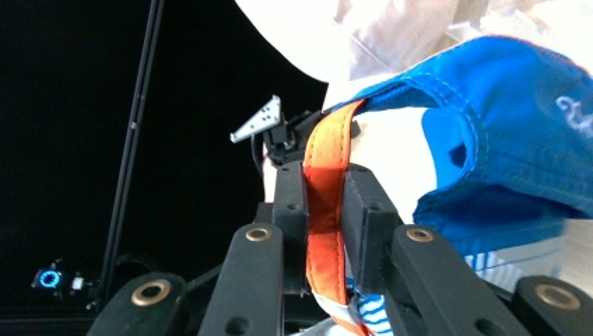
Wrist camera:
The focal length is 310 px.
| the strap seen at [325, 203] distance to camera | 112mm. |
| camera-to-point [16, 66] distance | 915mm. |
| point [113, 150] distance from lens | 1075mm. |
| point [23, 256] vs point [48, 32] nearer | Point [48, 32]. |
